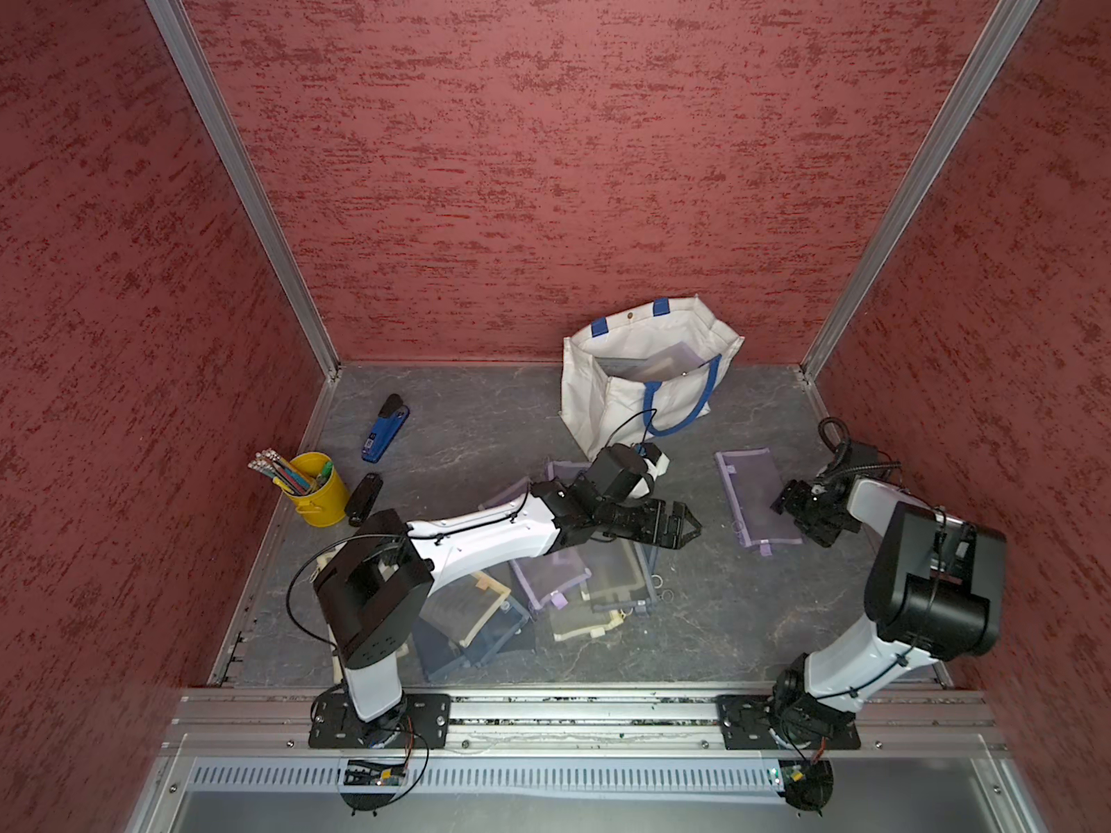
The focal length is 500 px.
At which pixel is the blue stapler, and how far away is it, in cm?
(394, 412), 111.4 cm
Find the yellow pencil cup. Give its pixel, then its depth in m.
(326, 506), 0.903 m
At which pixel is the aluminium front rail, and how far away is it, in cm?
(589, 725), 76.3 cm
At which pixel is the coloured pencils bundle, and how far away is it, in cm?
(279, 469), 85.3 cm
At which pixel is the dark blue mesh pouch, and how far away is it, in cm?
(440, 657), 80.3 cm
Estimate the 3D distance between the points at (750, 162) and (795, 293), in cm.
34.0
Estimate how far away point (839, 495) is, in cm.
71.6
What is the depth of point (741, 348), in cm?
98.5
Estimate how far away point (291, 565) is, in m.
0.913
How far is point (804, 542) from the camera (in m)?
0.937
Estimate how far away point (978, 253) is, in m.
0.793
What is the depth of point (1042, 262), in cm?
68.9
